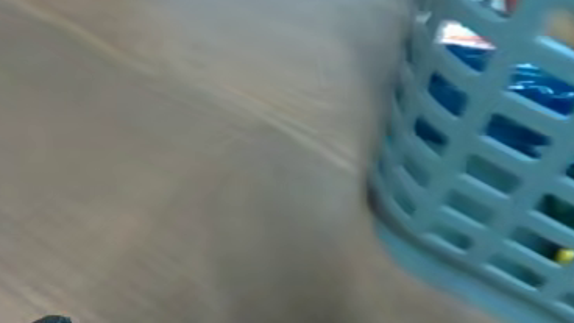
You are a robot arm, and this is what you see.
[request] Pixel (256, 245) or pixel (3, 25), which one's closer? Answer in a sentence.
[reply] It's pixel (256, 245).
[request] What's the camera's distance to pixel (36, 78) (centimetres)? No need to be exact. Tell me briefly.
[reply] 34cm, roughly.
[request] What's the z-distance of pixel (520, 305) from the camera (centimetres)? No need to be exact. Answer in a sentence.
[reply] It's about 26cm away.
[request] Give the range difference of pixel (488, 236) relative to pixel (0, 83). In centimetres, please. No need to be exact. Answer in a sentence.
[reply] I'd say -10cm.
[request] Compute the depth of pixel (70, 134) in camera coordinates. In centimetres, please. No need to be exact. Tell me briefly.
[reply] 31cm.
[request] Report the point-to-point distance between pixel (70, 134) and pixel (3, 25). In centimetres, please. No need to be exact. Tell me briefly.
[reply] Close to 12cm.
